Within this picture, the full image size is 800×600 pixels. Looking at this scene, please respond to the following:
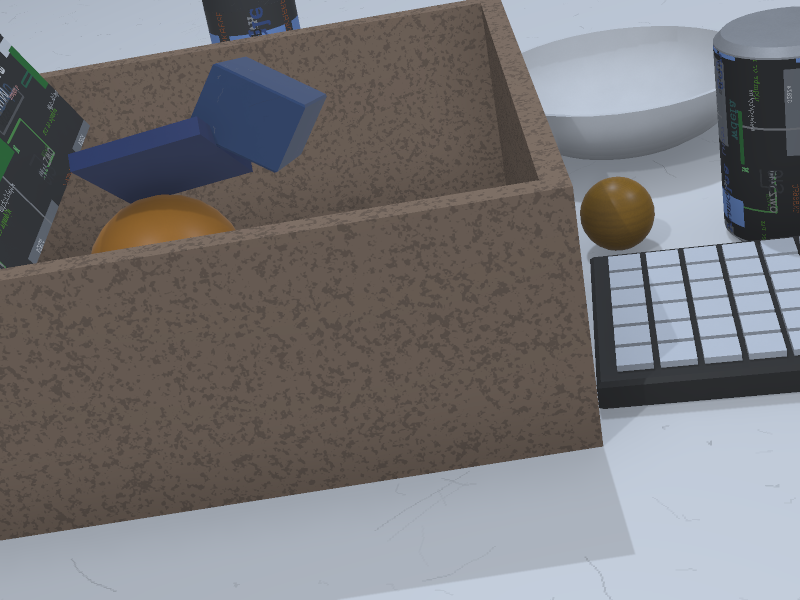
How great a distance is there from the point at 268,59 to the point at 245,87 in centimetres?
15.5

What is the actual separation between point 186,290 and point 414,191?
315 millimetres

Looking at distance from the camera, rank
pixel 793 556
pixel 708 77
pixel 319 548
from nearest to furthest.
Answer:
pixel 793 556
pixel 319 548
pixel 708 77

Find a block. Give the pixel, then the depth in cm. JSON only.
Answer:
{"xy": [258, 112], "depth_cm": 65.4}

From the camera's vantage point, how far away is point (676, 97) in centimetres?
92.3

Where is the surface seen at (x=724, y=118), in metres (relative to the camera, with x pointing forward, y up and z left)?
(0.707, 0.093, -0.166)

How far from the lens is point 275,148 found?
657 millimetres

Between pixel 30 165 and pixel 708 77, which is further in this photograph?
pixel 708 77

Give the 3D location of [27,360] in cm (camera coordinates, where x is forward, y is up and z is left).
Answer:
(55.9, -2.4, 15.0)

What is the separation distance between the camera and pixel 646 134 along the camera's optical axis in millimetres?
813

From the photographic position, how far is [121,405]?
1.868 feet

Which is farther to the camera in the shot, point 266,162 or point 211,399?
point 266,162

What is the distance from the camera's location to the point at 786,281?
65.3 centimetres

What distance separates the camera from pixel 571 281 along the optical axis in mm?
551

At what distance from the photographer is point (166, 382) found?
1.855 ft

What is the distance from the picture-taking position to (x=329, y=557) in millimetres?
548

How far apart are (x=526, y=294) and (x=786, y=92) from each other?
0.682ft

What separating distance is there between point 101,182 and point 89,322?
144 mm

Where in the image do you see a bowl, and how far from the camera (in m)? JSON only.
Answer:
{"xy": [623, 85], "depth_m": 0.946}
